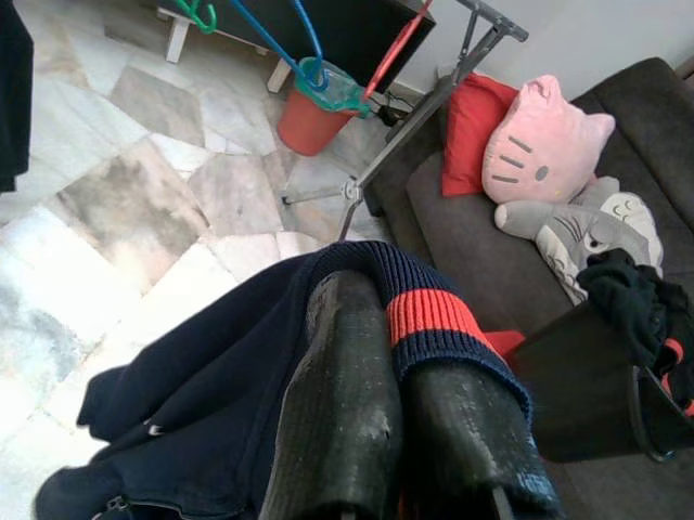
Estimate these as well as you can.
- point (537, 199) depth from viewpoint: 121 cm
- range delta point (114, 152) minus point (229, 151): -24 cm
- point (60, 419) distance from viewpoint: 80 cm
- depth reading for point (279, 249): 131 cm
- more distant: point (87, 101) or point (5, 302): point (87, 101)
